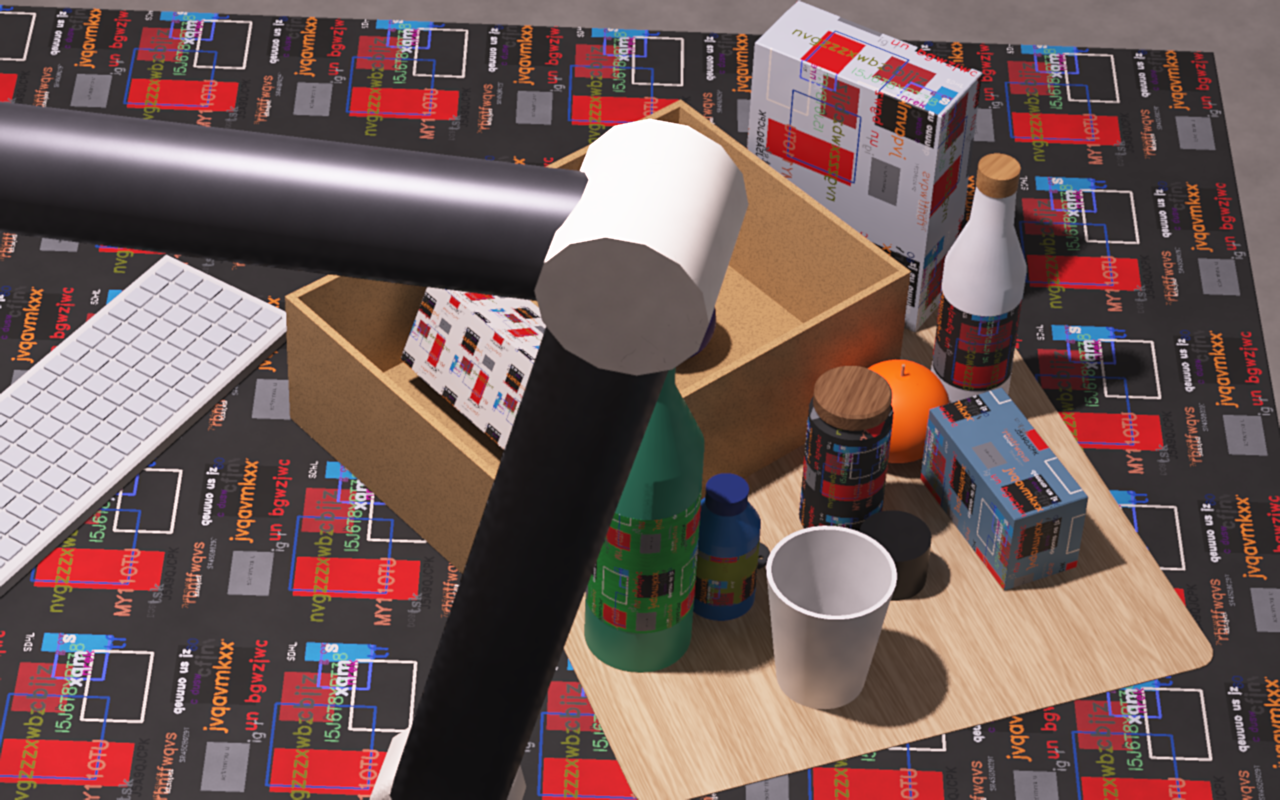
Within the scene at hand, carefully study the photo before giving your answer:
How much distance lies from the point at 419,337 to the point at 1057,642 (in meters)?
0.526

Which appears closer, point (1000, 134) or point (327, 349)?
point (327, 349)

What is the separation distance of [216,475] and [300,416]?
0.261 ft

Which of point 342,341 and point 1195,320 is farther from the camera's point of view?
point 1195,320

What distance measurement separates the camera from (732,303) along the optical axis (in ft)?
9.044

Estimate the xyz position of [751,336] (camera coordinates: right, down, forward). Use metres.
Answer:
(0.086, -0.049, 2.729)

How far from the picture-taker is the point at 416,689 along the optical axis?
245.1cm

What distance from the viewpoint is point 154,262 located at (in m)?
2.773

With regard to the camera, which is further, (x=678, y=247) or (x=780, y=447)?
(x=780, y=447)

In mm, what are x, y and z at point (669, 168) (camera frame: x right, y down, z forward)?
(15, -120, 1830)

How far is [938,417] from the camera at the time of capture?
8.422 feet

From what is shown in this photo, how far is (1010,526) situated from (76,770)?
0.672 metres

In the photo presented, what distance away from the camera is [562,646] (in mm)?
2059

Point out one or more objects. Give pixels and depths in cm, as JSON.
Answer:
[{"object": "jar", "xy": [846, 448], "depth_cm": 249.6}]

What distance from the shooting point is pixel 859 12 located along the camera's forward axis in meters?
4.547

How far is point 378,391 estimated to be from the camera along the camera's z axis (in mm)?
2514

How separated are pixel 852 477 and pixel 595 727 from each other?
0.861 feet

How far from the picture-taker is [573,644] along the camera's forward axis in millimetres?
2487
